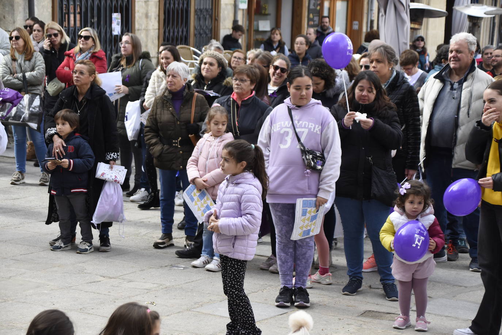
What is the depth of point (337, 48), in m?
11.71
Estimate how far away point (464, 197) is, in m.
8.70
